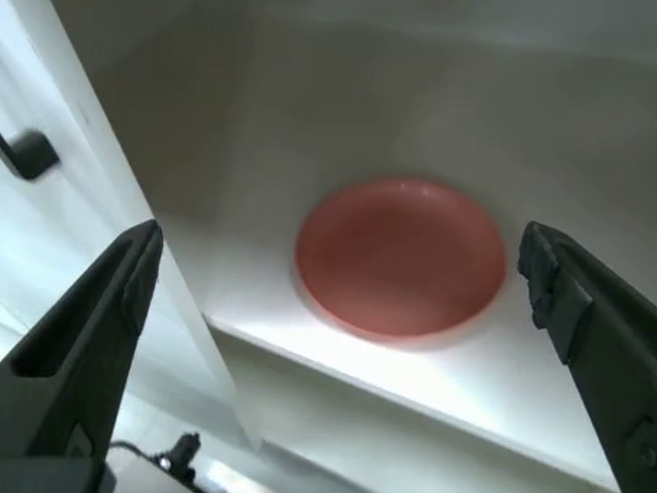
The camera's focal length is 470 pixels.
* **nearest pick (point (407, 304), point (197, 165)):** Point (407, 304).
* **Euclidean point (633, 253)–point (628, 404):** 0.32 metres.
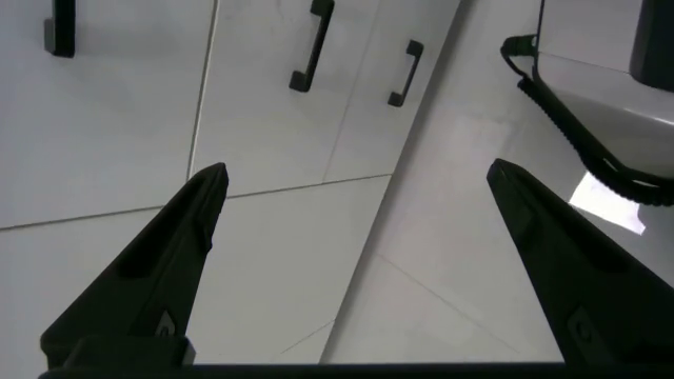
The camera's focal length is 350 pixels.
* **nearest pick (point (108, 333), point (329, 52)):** Point (108, 333).
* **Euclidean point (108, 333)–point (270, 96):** 0.30 metres.
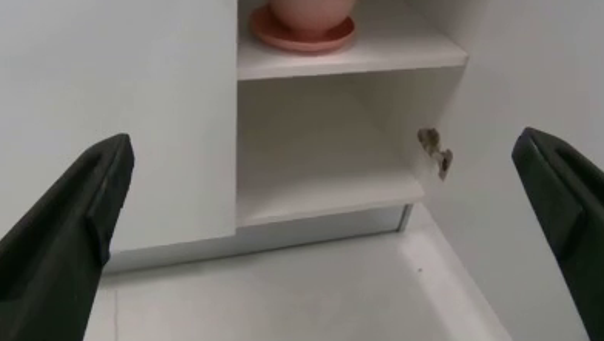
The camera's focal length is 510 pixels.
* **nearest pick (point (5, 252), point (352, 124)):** Point (5, 252).
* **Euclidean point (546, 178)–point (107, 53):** 0.57 metres.
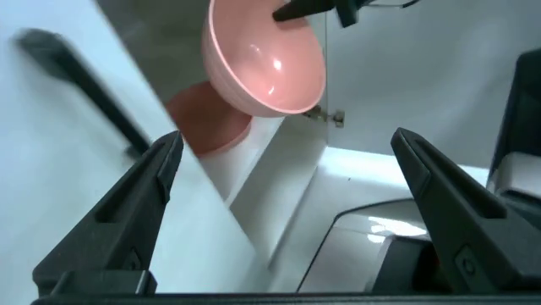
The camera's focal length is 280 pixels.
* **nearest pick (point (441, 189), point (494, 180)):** Point (441, 189).
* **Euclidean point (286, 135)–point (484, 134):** 0.43 metres.
